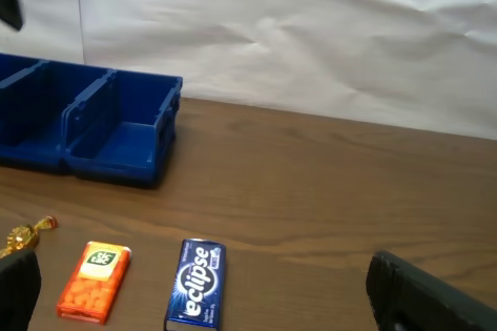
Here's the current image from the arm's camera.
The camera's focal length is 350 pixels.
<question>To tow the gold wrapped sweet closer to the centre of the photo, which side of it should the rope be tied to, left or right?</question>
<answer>right</answer>
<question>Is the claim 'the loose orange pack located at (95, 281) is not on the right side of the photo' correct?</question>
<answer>yes</answer>
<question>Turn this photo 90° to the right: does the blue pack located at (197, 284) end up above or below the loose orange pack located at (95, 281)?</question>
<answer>below</answer>
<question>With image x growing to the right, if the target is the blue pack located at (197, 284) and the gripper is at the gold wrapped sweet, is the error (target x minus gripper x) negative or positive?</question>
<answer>positive</answer>
